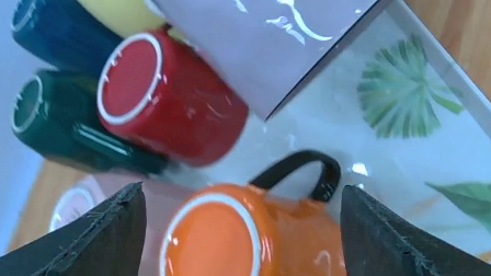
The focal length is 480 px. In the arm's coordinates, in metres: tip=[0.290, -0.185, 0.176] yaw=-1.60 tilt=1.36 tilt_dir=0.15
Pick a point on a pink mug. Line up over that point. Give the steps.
Pink mug: pixel (164, 195)
Spot straight below the gripper: (425, 261)
Error right in the picture ≈ -0.133 m
Error up in the picture ≈ 0.044 m
Picture right, in the arm's axes = (cos(yaw), sin(yaw)) = (cos(-1.60), sin(-1.60)) = (-0.029, -1.000)
Picture up, in the arm's axes = (-sin(yaw), cos(yaw)) = (1.000, -0.029)
Move = error right × picture right + error up × picture up = -0.133 × (-0.029, -1.000) + 0.044 × (1.000, -0.029) = (0.048, 0.132) m
New position = tip + move = (0.290, -0.185) + (0.048, 0.132) = (0.338, -0.053) m
Length of the move = √(0.048² + 0.132²) = 0.140 m
Lined up before moving (within 0.02 m)? 0.140 ≥ 0.02, so no
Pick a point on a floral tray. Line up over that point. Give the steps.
Floral tray: pixel (390, 111)
Spot straight below the gripper: (425, 261)
Error right in the picture ≈ -0.008 m
Error up in the picture ≈ 0.096 m
Picture right, in the arm's axes = (cos(yaw), sin(yaw)) = (cos(-1.60), sin(-1.60)) = (-0.029, -1.000)
Picture up, in the arm's axes = (-sin(yaw), cos(yaw)) = (1.000, -0.029)
Move = error right × picture right + error up × picture up = -0.008 × (-0.029, -1.000) + 0.096 × (1.000, -0.029) = (0.096, 0.005) m
New position = tip + move = (0.290, -0.185) + (0.096, 0.005) = (0.386, -0.180) m
Length of the move = √(0.096² + 0.005²) = 0.096 m
Lined up before moving (within 0.02 m)? 0.096 ≥ 0.02, so no
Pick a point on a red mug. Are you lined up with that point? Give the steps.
Red mug: pixel (171, 108)
Spot straight below the gripper: (425, 261)
Error right in the picture ≈ -0.132 m
Error up in the picture ≈ 0.105 m
Picture right, in the arm's axes = (cos(yaw), sin(yaw)) = (cos(-1.60), sin(-1.60)) = (-0.029, -1.000)
Picture up, in the arm's axes = (-sin(yaw), cos(yaw)) = (1.000, -0.029)
Move = error right × picture right + error up × picture up = -0.132 × (-0.029, -1.000) + 0.105 × (1.000, -0.029) = (0.109, 0.129) m
New position = tip + move = (0.290, -0.185) + (0.109, 0.129) = (0.399, -0.056) m
Length of the move = √(0.109² + 0.129²) = 0.169 m
Lined up (within 0.02 m)? 0.169 ≥ 0.02, so no
